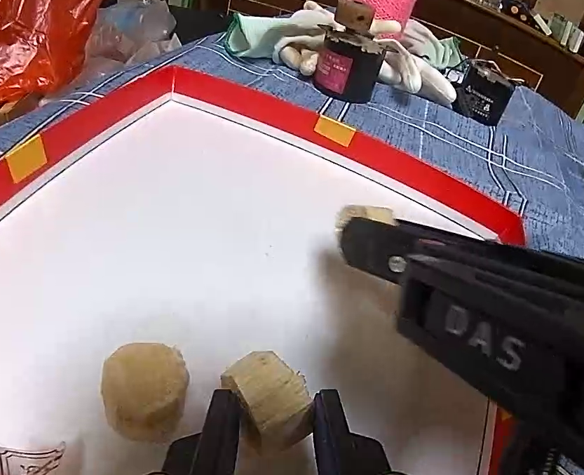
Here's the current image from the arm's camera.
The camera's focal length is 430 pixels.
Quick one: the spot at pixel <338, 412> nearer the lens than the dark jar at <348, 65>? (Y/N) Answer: Y
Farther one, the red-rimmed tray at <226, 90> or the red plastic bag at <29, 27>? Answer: The red plastic bag
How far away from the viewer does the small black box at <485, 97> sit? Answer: Roughly 42.4 centimetres
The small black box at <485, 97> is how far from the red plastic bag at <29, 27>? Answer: Roughly 73.8 centimetres
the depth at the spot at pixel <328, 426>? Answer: Roughly 9.6 centimetres
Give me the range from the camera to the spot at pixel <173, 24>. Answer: Roughly 99.0 centimetres
